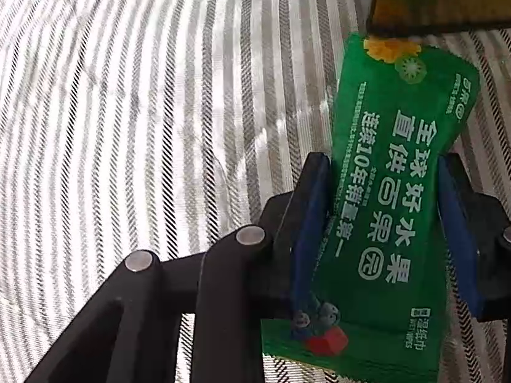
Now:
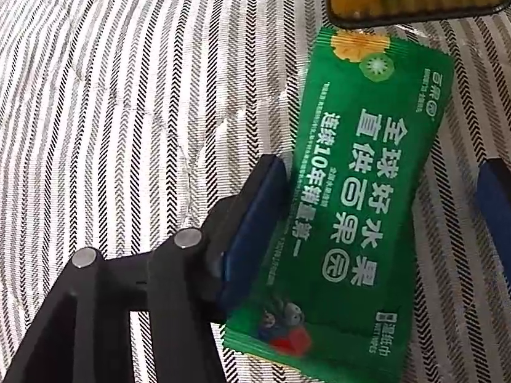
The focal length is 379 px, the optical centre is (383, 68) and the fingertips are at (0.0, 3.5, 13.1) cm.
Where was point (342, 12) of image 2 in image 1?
[378, 21]
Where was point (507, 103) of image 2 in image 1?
out of view
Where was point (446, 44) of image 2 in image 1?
[474, 54]
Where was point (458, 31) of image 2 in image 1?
[486, 42]
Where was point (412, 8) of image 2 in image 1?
[444, 19]
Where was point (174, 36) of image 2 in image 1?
[201, 41]
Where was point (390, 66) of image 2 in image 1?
[423, 69]
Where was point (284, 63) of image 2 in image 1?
[322, 73]
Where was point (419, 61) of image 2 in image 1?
[449, 66]
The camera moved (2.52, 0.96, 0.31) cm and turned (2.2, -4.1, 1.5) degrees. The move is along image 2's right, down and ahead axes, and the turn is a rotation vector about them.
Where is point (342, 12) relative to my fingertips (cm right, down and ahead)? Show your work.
In image 1: (378, 21)
Lens distortion: small
Without the rotation = (378, 21) rotated by (-2.2, 4.1, -1.5) degrees = (404, 35)
Disparity in x = 404 − 342 = 62 px
Pixels from centre = 404 − 383 = 21 px
Depth = (focal length × move right − pixels from centre × move ahead) / disparity = (379 × 2.52 − 21 × 0.31) / 62 = (955.08 − 6.51) / 62 = 948.57 / 62 = 15.3 cm
Right of the camera = (x − centre x) × depth / focal length = (342 − 383) × 15.3 / 379 = -1.7 cm
Down from the camera = (y − centre y) × depth / focal length = (12 − 68) × 15.3 / 379 = -2.3 cm
From the fingertips = (right, down, depth) − fingertips = (-1.7, -2.3, 15.3) − (0.0, 3.5, 13.1) = (-1.7, -5.8, 2.2) cm
Would the fingertips close on that exact spot? no
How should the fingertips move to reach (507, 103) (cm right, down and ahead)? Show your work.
In image 1: out of view, so can't triangulate
Estimated depth ≈ 14.1 cm
Right of the camera ≈ 4.8 cm
Down from the camera ≈ 1.4 cm
From the fingertips = (right, down, depth) − fingertips = (4.8, 1.4, 14.1) − (0.0, 3.5, 13.1) = (4.8, -2.1, 1.0) cm
Would the fingertips close on that exact spot? no
